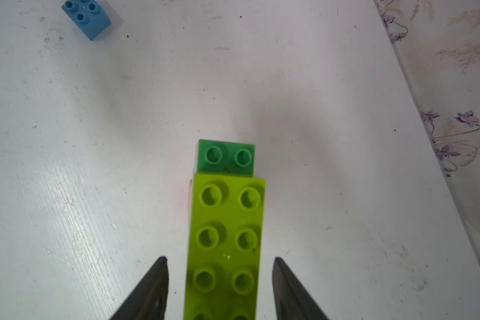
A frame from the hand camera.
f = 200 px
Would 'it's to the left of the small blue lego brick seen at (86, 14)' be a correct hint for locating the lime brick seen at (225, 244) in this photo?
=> No
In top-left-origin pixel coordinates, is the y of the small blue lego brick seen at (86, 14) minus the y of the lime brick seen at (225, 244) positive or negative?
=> Negative
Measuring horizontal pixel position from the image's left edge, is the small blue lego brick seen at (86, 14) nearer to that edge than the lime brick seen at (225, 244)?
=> Yes
